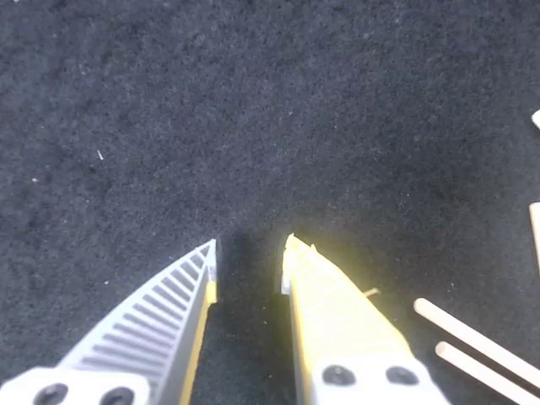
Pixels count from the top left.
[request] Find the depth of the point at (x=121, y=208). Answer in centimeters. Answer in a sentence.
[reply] The distance from the camera to the point at (x=121, y=208) is 12.8 cm.
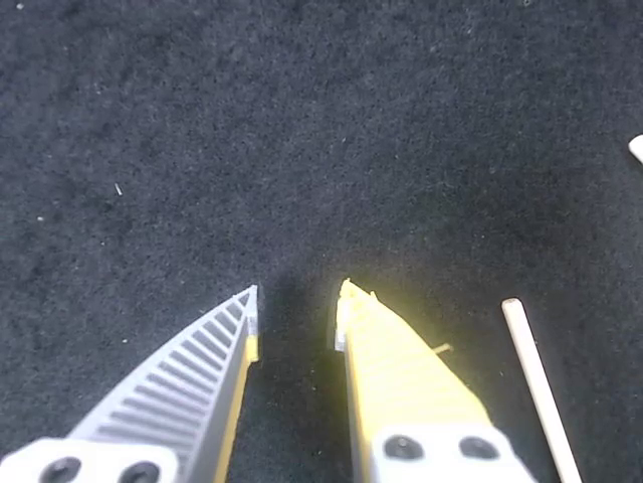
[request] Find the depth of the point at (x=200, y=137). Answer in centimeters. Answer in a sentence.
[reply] The distance from the camera to the point at (x=200, y=137) is 13.0 cm.
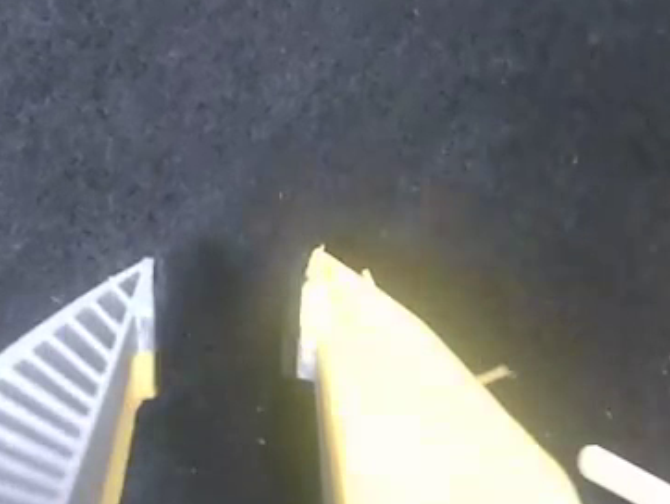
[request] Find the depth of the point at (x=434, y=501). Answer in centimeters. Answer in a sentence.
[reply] The distance from the camera to the point at (x=434, y=501) is 8.7 cm.
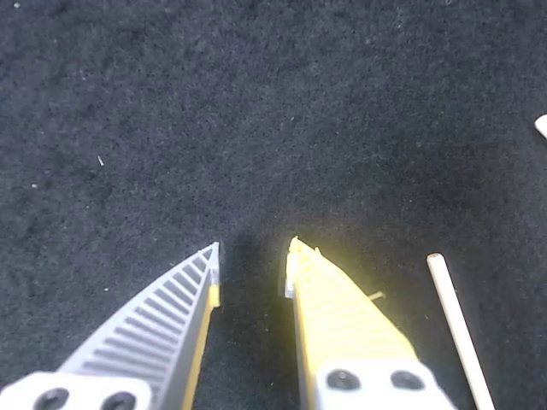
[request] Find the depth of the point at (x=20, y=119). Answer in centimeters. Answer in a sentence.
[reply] The distance from the camera to the point at (x=20, y=119) is 12.5 cm.
